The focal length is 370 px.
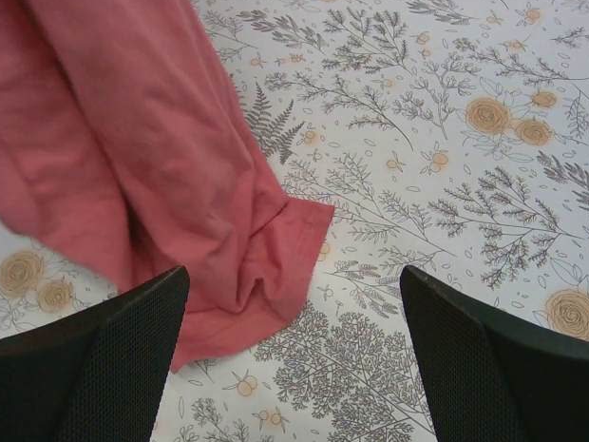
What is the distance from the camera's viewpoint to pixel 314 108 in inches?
13.92

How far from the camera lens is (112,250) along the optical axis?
270mm

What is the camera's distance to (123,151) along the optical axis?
23.3cm

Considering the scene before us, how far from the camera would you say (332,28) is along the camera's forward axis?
390 millimetres

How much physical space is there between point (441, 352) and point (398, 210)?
0.21m

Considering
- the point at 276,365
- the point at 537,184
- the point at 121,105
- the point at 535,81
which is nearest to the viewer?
the point at 121,105

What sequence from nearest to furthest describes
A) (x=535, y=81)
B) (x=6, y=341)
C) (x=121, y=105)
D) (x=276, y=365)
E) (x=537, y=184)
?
(x=6, y=341)
(x=121, y=105)
(x=276, y=365)
(x=537, y=184)
(x=535, y=81)

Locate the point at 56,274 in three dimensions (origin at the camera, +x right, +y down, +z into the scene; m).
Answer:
(-0.199, 0.045, 0.310)

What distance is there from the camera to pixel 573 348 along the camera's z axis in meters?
0.07

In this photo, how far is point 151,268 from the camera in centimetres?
29.4

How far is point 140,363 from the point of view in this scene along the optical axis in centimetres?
10.4

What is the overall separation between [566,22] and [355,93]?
0.23 metres

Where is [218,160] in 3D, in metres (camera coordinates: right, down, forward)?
(-0.052, -0.041, 0.254)

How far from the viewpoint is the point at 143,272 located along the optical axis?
0.968 ft

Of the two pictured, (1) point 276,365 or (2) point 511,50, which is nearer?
(1) point 276,365

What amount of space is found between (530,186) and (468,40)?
166 mm

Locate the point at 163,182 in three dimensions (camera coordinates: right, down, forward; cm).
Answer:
(-8.3, -2.4, 23.9)

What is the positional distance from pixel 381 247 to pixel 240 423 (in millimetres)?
166

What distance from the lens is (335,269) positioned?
0.966ft

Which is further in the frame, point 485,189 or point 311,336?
point 485,189

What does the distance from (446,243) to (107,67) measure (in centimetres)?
26.1

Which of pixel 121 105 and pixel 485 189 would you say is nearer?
pixel 121 105

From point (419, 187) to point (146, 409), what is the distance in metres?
0.27
